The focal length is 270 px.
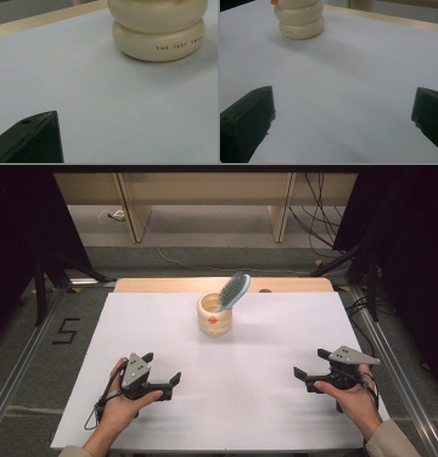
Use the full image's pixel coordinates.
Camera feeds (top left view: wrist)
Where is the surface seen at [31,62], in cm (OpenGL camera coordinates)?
(-8.0, 1.9, -31.4)

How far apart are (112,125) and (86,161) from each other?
1.51 inches

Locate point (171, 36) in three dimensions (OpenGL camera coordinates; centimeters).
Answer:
(6.1, 4.4, -26.1)

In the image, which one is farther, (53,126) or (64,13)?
(64,13)

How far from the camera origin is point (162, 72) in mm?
270

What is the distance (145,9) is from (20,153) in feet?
0.683

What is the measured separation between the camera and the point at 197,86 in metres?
0.244

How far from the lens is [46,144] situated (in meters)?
0.079

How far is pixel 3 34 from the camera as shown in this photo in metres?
0.415

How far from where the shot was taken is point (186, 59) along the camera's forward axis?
0.284 meters

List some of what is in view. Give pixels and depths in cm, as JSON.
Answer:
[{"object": "cup", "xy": [158, 6], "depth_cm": 24.7}]

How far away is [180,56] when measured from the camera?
0.274m

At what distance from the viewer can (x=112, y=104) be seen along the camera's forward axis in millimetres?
240

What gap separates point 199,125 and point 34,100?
5.86 inches

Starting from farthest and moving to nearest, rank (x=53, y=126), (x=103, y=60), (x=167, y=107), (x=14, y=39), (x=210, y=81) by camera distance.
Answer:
(x=14, y=39)
(x=103, y=60)
(x=210, y=81)
(x=167, y=107)
(x=53, y=126)

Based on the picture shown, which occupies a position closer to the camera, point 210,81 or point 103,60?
point 210,81

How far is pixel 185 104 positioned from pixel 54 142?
16.5 centimetres

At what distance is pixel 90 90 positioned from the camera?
26.1 centimetres
